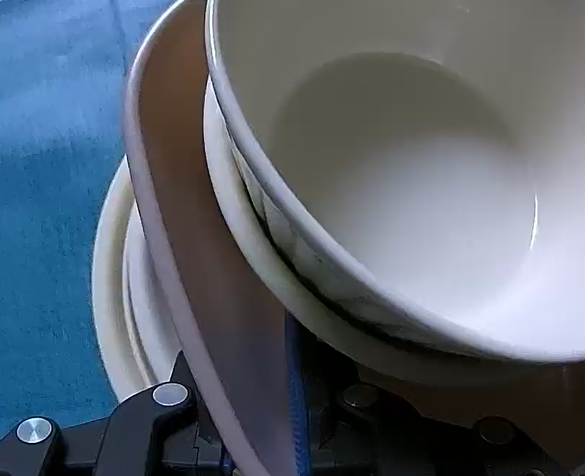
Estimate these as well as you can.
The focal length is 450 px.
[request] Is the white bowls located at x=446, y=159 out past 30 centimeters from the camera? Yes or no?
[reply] No
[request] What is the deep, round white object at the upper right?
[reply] A white bowl
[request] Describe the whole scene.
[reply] A close-up view shows white and brown dishes stacked or overlapping, with a white bowl at the upper right. Blue fabric-like material is visible on the left. Dark gripper parts with shiny round bolt heads run along the bottom edge.
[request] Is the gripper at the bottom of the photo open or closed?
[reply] The gripper looks open, with a gap between its dark fingers.
